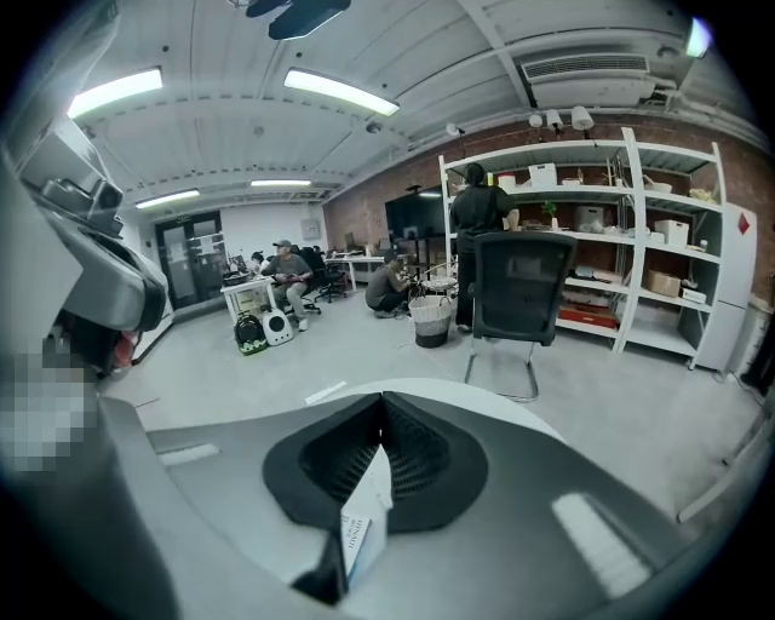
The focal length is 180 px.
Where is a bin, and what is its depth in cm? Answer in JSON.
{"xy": [430, 317], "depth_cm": 151.1}
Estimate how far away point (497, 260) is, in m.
0.82
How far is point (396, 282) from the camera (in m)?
2.18
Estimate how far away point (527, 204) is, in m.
1.64
